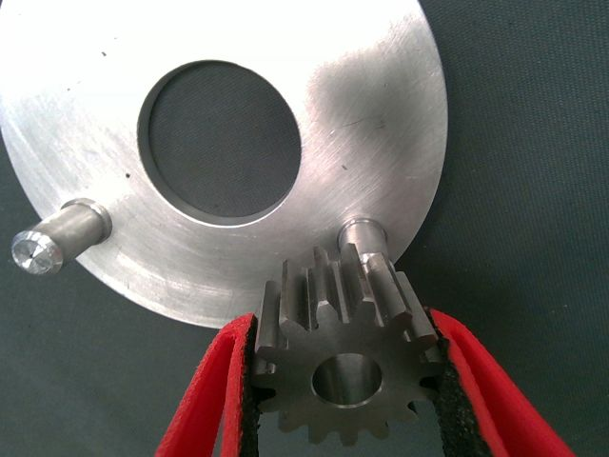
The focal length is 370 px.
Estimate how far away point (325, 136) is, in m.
0.108
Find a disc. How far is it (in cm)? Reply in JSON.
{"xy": [354, 69], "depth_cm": 10.0}
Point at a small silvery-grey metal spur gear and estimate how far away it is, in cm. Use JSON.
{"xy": [345, 340], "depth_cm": 7.4}
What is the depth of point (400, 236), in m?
0.119
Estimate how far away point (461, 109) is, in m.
0.109
